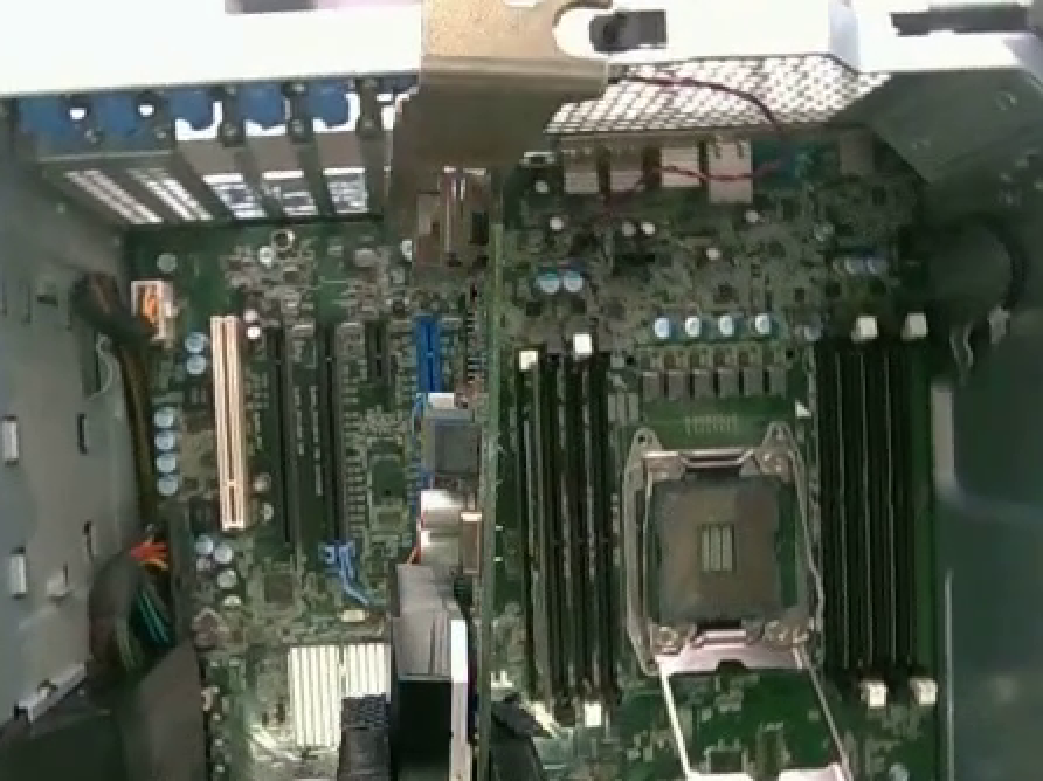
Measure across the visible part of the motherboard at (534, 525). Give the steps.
Real span ~ 31.1 cm
Edges: (168, 548), (926, 502)
Span in pixels = sqrt((926 - 168)**2 + (548 - 502)**2) = 759 px
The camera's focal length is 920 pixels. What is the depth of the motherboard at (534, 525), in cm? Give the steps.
Distance = focal length * real span / span in pixels = 920 * 31.1 / 759 = 37.7 cm
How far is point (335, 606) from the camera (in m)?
0.38
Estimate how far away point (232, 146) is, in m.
0.27
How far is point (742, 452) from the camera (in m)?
0.38
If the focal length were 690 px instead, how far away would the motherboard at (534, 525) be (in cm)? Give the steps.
Distance = focal length * real span / span in pixels = 690 * 31.1 / 759 = 28.3 cm
